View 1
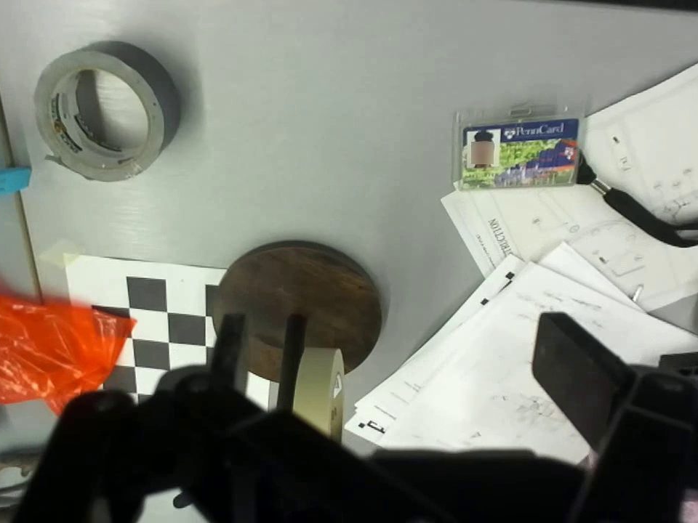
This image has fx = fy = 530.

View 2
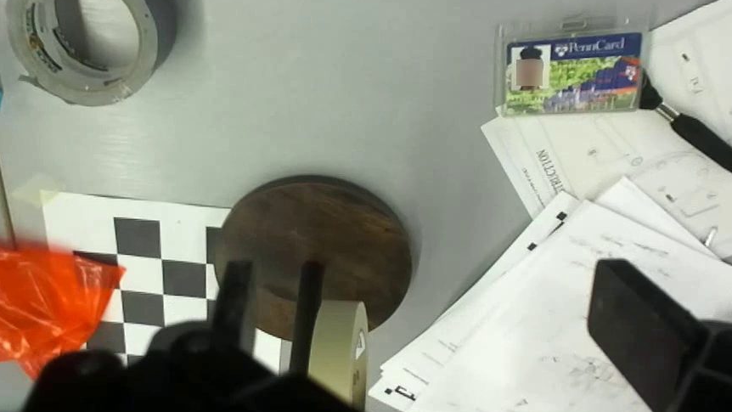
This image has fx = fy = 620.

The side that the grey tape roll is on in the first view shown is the left.
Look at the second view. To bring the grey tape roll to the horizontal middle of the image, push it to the right.
